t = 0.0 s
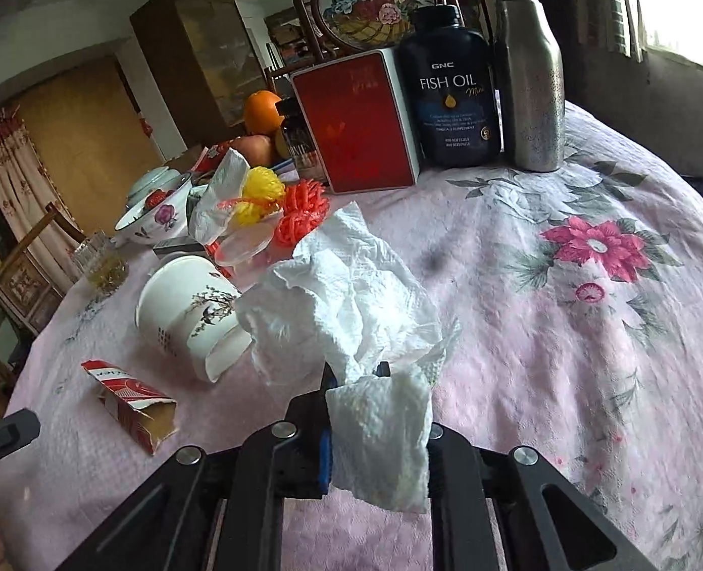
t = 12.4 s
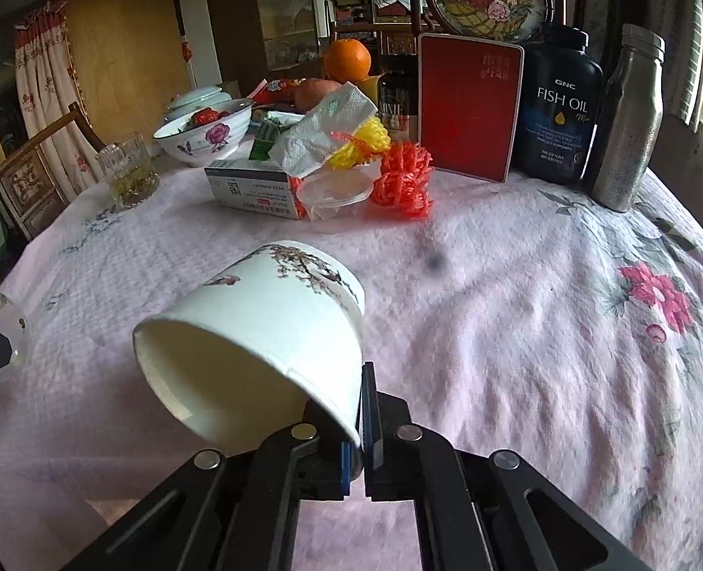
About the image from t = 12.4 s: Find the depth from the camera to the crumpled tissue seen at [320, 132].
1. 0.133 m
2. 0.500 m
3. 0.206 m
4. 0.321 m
3. 0.206 m

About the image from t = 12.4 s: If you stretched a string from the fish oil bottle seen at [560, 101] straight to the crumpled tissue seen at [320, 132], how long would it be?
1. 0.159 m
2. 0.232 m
2. 0.232 m

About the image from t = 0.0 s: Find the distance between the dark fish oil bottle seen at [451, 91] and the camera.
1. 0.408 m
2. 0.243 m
2. 0.243 m

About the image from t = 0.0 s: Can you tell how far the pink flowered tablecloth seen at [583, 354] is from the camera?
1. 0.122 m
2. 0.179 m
1. 0.122 m

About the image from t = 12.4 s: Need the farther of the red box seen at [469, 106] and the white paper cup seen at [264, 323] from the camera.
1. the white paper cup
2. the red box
2. the red box

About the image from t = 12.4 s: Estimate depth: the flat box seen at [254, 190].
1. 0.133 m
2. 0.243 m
2. 0.243 m

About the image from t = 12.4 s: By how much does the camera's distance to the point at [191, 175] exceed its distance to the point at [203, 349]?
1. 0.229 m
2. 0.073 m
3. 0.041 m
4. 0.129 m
1. 0.229 m

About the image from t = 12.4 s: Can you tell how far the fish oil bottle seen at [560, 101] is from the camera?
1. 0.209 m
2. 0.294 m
1. 0.209 m

